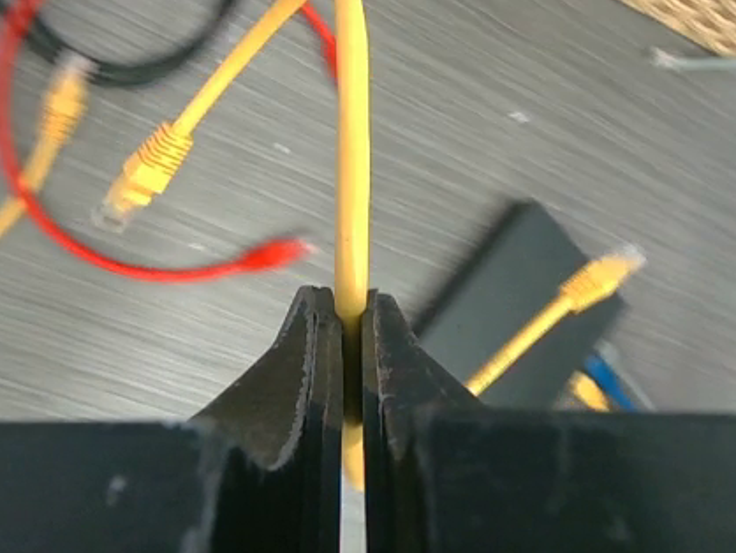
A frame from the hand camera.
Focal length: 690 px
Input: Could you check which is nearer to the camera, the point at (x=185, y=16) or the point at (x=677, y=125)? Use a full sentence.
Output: Out of the point at (x=185, y=16) and the point at (x=677, y=125), closest to the camera is the point at (x=185, y=16).
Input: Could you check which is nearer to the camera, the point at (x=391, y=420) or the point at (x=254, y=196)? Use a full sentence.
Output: Out of the point at (x=391, y=420) and the point at (x=254, y=196), closest to the camera is the point at (x=391, y=420).
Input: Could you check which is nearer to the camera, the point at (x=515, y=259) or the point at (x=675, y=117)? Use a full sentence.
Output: Out of the point at (x=515, y=259) and the point at (x=675, y=117), closest to the camera is the point at (x=515, y=259).
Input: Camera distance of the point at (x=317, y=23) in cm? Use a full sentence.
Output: The distance from the camera to the point at (x=317, y=23) is 38.4 centimetres.
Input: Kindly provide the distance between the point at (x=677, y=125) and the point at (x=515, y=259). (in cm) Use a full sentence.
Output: In the real scene, the point at (x=677, y=125) and the point at (x=515, y=259) are separated by 18.3 centimetres, point to point.
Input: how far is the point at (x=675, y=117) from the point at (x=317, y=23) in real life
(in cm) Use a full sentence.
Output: In the real scene, the point at (x=317, y=23) and the point at (x=675, y=117) are separated by 27.4 centimetres, point to point.
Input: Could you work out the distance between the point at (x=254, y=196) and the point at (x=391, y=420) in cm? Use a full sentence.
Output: Taking depth into account, the point at (x=254, y=196) and the point at (x=391, y=420) are 31.5 centimetres apart.
